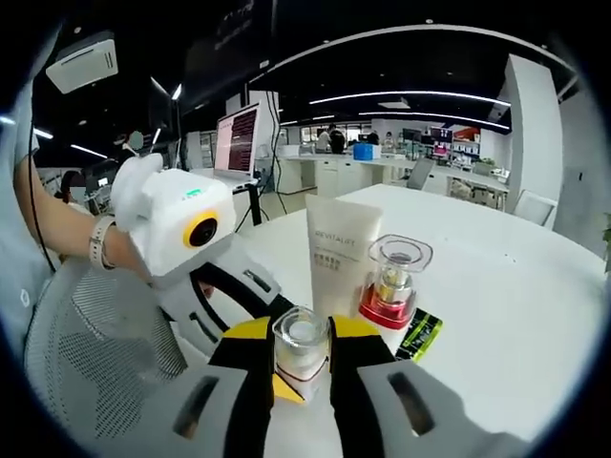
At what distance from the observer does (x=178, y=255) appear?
0.338 ft

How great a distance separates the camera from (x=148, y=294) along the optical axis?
0.27 metres

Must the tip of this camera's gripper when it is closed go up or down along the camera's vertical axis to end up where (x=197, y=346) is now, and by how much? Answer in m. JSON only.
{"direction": "down", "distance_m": 0.023}

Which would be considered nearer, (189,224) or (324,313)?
(189,224)

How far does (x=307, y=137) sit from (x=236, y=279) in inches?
217.88

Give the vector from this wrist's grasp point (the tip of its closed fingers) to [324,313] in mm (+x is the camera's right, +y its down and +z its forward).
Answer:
(7, 18, 35)

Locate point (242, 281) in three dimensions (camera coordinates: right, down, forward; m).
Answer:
(-0.047, 0.042, 0.150)

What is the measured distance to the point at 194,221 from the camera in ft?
0.33

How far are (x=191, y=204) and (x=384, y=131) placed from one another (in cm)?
598.3

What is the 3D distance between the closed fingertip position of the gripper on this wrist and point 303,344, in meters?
0.03

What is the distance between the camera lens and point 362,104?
461.7 centimetres

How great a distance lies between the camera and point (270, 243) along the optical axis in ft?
1.60

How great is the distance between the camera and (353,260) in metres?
0.13

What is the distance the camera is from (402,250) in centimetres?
11.3

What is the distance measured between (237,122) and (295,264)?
1.681 feet

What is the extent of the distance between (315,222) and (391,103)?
19.580ft

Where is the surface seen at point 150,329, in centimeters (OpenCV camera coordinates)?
(-23.1, 15.3, 20.9)

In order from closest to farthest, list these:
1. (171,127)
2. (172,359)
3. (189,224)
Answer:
(189,224)
(172,359)
(171,127)

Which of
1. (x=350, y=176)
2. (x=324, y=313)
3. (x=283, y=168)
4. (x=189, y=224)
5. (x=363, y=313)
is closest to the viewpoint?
(x=189, y=224)

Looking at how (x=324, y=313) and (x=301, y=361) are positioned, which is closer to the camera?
(x=301, y=361)

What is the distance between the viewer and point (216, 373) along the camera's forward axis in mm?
50

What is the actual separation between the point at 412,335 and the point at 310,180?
3.93 meters

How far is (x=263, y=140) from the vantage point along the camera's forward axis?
13.000 feet

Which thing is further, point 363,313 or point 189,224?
point 363,313

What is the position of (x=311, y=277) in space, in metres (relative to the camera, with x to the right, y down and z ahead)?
(0.007, 0.040, 0.165)

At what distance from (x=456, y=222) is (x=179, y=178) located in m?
0.73

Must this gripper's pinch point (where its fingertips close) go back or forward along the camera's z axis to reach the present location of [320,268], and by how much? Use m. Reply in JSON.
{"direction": "forward", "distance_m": 0.026}
